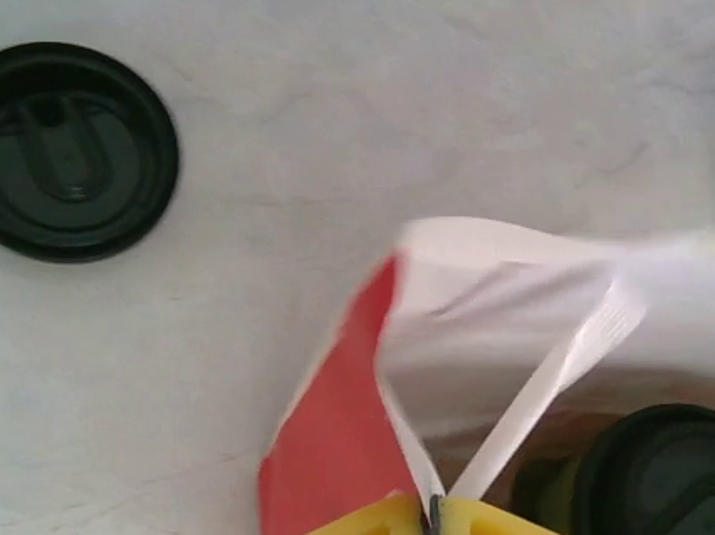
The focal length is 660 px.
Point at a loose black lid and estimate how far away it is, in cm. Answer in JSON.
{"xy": [57, 150], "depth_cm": 28.1}
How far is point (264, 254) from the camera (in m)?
0.341
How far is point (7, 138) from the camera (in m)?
0.273
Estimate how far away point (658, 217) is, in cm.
51.2
